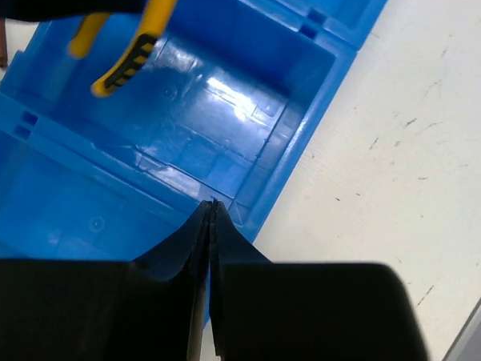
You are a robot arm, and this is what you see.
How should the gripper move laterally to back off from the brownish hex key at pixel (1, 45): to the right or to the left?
Right
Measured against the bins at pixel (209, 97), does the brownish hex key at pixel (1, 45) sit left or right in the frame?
Left
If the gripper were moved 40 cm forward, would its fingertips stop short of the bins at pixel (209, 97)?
Nope
